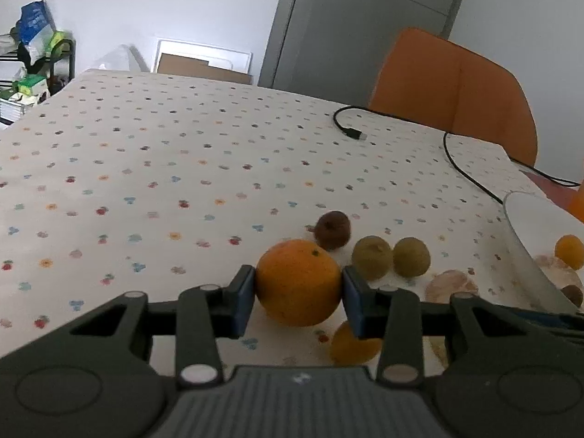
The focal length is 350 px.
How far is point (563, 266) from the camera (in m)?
0.24
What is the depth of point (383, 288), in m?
0.11
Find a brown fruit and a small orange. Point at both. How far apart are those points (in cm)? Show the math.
Brown fruit: at (333, 226), depth ~ 22.0 cm
Small orange: at (297, 278), depth ~ 13.8 cm
Offset in the image plane ~ 2.5 cm
Depth offset = 22.0 - 13.8 = 8.2 cm
Distance = sqrt(offset in the image plane**2 + depth offset**2) = sqrt(2.5**2 + 8.2**2) = 8.6 cm
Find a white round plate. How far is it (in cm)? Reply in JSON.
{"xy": [535, 222], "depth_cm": 30.9}
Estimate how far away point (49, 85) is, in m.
1.23
